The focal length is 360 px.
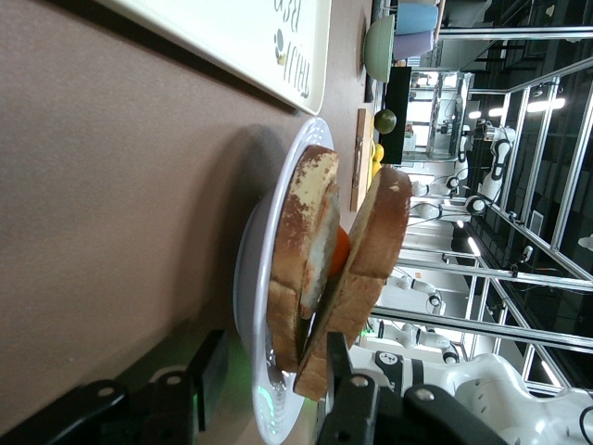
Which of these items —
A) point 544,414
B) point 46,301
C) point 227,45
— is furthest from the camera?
point 544,414

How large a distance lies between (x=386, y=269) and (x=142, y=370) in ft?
0.388

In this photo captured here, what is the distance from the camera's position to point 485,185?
2.376 meters

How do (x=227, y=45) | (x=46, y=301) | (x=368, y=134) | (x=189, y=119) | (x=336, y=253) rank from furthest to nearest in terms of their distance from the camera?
(x=368, y=134) → (x=336, y=253) → (x=227, y=45) → (x=189, y=119) → (x=46, y=301)

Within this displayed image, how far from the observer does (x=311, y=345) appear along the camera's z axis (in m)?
0.226

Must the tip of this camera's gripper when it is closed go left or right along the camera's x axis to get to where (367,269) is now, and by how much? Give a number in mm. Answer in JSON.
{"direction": "right", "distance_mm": 45}

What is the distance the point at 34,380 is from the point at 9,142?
0.060 meters

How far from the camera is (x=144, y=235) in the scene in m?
0.129

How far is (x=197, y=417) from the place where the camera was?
121 millimetres

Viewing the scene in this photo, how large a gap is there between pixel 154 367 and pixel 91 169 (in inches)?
3.28

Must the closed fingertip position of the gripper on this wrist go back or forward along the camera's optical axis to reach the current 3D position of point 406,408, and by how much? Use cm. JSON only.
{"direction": "back", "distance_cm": 5.6}

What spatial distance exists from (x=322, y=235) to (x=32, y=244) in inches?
5.47

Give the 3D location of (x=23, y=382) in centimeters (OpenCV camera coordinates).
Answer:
(-6.9, 3.9, 8.9)

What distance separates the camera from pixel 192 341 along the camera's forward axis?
0.562 ft

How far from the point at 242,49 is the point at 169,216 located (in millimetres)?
102

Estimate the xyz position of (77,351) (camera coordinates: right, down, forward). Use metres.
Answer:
(-0.065, 0.037, 0.104)

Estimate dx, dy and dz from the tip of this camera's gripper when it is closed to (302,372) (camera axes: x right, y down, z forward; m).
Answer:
(0.012, 0.031, 0.064)

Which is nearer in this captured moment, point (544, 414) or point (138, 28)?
point (138, 28)

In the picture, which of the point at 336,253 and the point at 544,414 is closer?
the point at 336,253

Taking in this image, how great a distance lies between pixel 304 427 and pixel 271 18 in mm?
521

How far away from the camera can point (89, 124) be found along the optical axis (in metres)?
0.100

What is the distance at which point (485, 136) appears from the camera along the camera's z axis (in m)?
2.343

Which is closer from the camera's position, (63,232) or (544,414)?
(63,232)

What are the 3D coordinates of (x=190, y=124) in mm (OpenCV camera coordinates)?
(-46, -43, 151)

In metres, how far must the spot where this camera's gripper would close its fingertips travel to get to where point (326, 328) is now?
0.049

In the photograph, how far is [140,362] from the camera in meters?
0.134

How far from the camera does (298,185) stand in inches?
7.52
